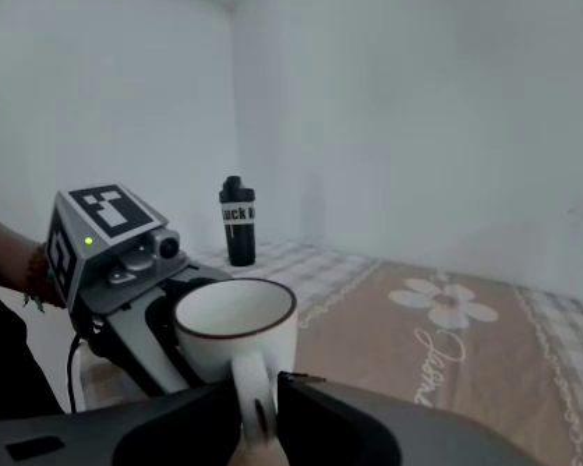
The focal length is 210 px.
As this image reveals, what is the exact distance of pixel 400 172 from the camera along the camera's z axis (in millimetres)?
497

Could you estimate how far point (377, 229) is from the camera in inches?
21.62

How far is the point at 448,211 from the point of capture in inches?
17.37

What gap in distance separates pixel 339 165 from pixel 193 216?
0.507 m

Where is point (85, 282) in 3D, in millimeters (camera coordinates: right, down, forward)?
(-129, 26, 93)

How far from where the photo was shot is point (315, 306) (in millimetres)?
300

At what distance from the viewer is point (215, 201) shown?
0.763 m

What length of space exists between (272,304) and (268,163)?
0.688 m

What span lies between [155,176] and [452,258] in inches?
33.87

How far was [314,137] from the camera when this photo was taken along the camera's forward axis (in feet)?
2.040

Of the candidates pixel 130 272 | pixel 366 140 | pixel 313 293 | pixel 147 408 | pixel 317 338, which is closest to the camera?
pixel 147 408

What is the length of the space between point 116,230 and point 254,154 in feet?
2.355

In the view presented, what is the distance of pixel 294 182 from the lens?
684 millimetres

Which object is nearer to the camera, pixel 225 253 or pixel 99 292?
pixel 99 292

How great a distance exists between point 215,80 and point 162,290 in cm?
90.8

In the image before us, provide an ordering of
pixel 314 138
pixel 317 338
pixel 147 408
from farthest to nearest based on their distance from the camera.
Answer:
pixel 314 138 > pixel 317 338 > pixel 147 408

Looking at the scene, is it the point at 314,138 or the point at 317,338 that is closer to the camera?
the point at 317,338

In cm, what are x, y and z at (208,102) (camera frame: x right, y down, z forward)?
(-29.3, -50.7, 71.9)

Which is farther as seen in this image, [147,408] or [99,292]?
[99,292]

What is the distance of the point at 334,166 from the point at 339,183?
0.164 ft

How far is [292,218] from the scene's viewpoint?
0.711 m

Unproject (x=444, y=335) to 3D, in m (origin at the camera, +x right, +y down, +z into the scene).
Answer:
(0.191, 0.114, 0.213)

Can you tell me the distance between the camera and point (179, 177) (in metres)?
0.660
